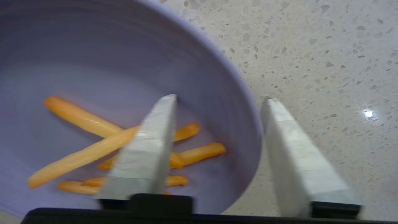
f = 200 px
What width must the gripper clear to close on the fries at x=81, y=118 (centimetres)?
1.2 centimetres
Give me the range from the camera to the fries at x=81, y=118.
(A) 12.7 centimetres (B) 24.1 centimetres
A
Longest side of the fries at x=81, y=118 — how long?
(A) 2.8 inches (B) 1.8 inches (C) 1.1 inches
B
